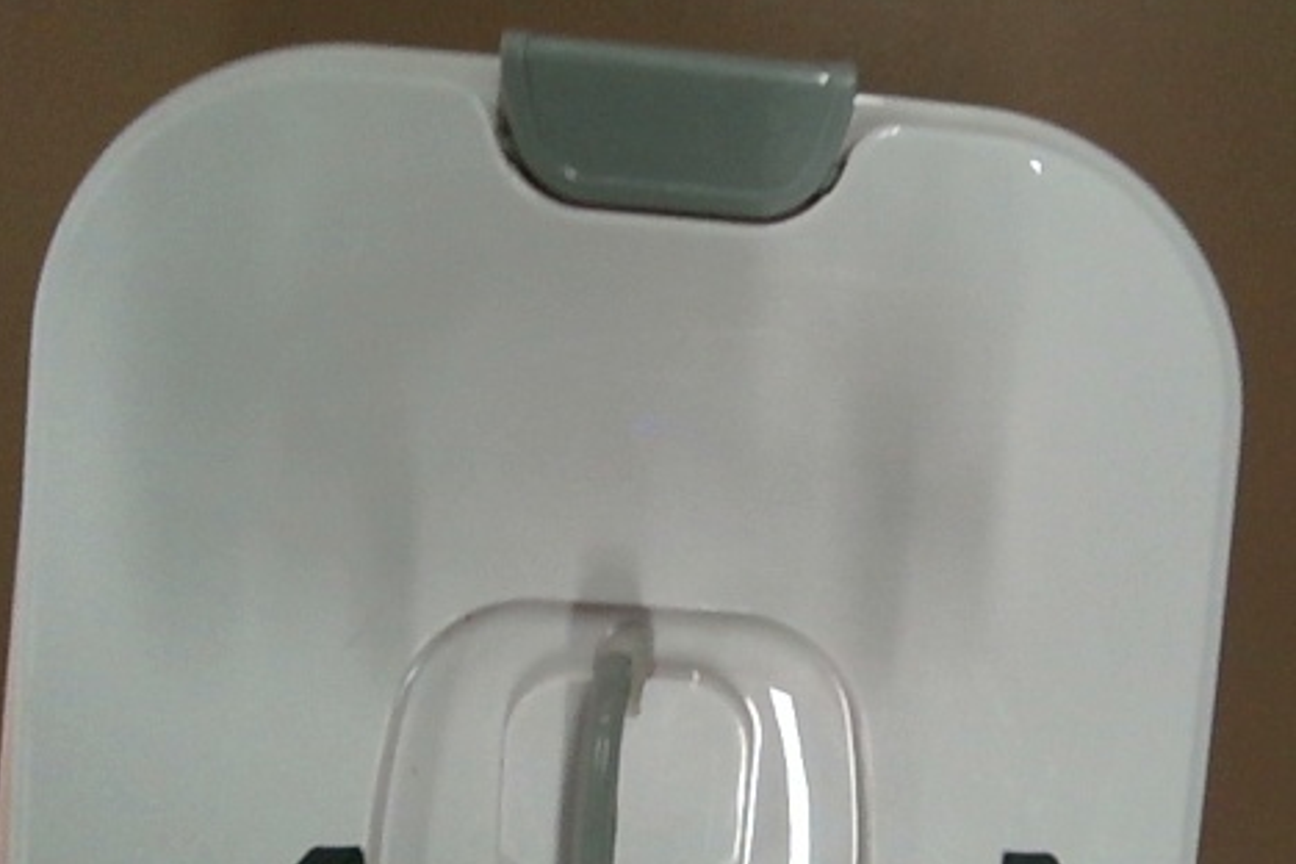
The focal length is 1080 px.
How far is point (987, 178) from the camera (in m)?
0.206
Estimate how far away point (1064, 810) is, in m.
0.215
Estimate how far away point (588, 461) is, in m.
0.209
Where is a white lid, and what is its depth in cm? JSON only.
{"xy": [375, 408], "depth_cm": 20.8}
